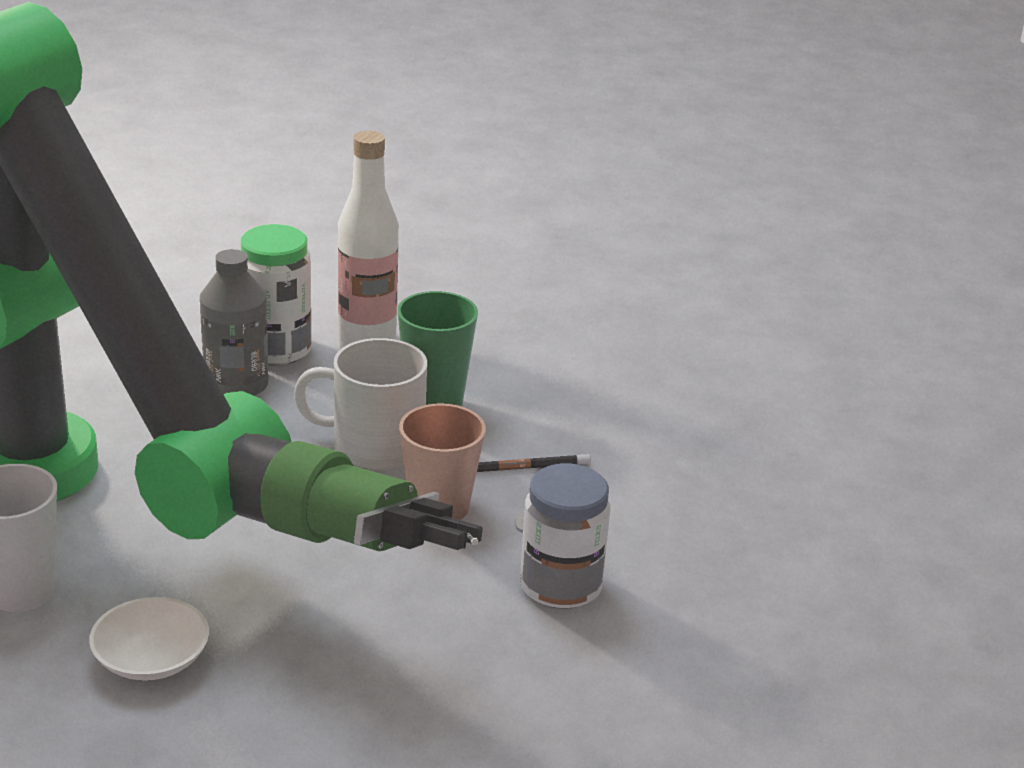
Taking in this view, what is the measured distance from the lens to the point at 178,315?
131.4 cm

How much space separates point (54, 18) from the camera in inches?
50.98

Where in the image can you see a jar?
(565, 536)

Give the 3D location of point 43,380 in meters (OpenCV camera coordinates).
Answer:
(-0.399, -0.003, 1.422)

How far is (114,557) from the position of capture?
1.401 metres

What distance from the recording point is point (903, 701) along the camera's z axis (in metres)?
1.302

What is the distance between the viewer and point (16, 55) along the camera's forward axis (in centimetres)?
125.6

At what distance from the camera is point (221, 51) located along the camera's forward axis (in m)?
2.394

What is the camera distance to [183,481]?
128.8 cm

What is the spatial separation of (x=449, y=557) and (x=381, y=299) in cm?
34.1

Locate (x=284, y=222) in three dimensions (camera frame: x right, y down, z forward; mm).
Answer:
(-265, -188, 1945)

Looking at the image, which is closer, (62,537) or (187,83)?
(62,537)

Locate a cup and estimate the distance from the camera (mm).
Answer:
[443, 343], 1542 mm

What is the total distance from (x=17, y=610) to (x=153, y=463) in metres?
0.170

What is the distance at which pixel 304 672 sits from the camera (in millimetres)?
1293

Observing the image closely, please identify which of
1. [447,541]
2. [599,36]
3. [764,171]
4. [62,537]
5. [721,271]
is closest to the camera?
[447,541]

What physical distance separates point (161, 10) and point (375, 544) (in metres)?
1.517

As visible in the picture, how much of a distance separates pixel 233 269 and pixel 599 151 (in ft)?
2.420

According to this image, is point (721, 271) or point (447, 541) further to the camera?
point (721, 271)
